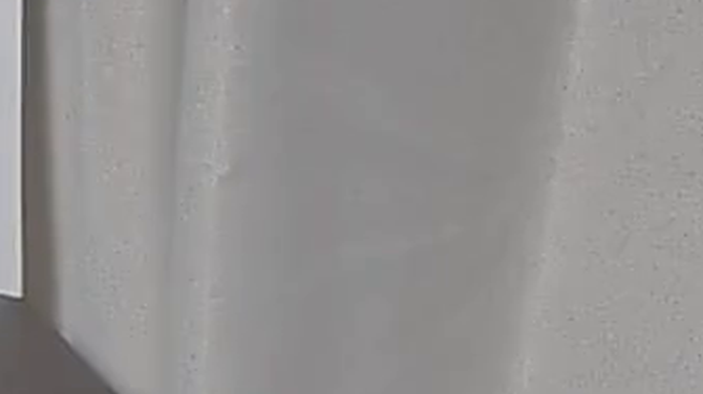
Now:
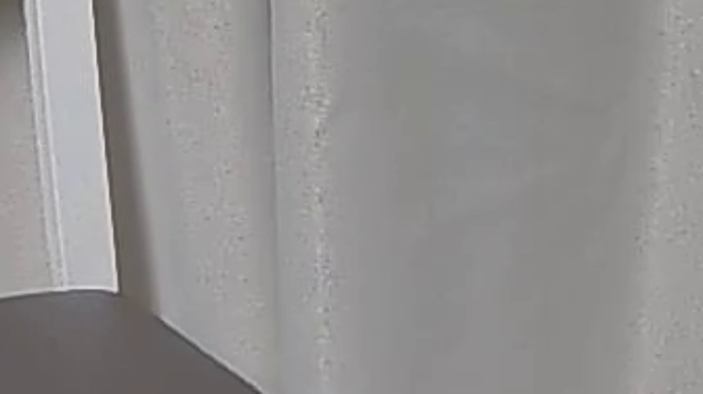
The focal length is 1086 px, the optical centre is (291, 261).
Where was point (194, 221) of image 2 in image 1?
[97, 240]
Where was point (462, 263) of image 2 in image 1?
[351, 311]
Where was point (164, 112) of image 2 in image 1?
[82, 126]
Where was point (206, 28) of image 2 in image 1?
[129, 55]
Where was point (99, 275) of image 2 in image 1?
[4, 281]
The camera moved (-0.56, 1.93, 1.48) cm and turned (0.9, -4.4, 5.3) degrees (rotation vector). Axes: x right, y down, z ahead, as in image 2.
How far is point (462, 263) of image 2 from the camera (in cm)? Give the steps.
Match in image 1: (351, 311)
Lens distortion: small
With the camera's turn undone = (351, 311) rotated by (-0.9, 4.4, -5.3) degrees = (440, 319)
Parallax in y = 319 - 263 = 56 px
Pixels from centre = 319 - 261 = 58 px
Depth = (focal length · move down - pixels from centre · move ahead) / parallax = (1086 · 1.93 - 58 · 1.48) / 56 = (2095.98 - 85.84) / 56 = 2010.14 / 56 = 35.9 cm
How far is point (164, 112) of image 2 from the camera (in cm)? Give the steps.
Match in image 1: (82, 126)
Lens distortion: small
With the camera's turn undone = (82, 126) rotated by (-0.9, 4.4, -5.3) degrees = (157, 161)
Parallax in y = 161 - 112 = 49 px
Pixels from centre = 161 - 261 = -100 px
Depth = (focal length · move down - pixels from centre · move ahead) / parallax = (1086 · 1.93 - (-100) · 1.48) / 49 = (2095.98 - (-148)) / 49 = 2243.98 / 49 = 45.8 cm
